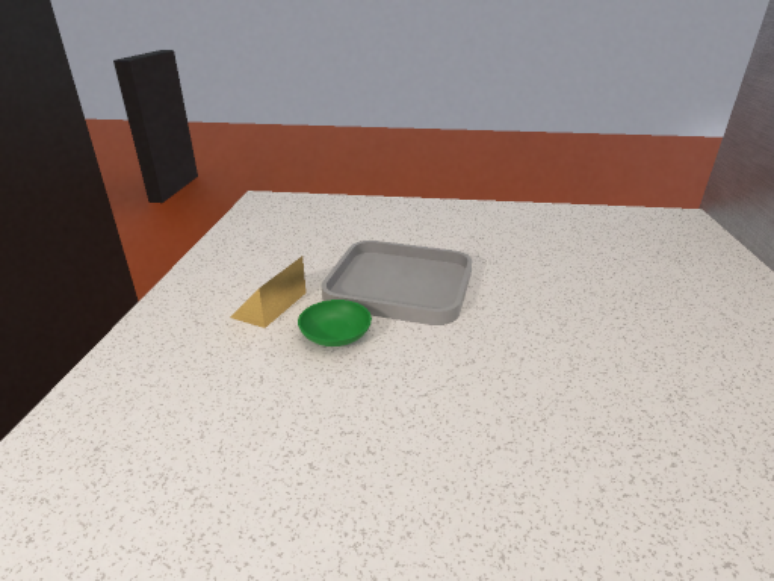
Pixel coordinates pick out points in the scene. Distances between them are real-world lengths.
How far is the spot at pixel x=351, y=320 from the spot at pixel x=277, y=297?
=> 10.0 centimetres
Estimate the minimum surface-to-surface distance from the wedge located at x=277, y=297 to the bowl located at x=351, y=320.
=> 4.3 centimetres
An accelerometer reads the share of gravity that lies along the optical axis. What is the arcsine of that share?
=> 31 degrees
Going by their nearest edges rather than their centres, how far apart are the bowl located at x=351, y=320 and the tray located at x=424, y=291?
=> 0.8 centimetres
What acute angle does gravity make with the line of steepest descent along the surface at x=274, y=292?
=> 0 degrees
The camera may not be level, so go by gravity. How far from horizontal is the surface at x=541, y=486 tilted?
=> 0 degrees
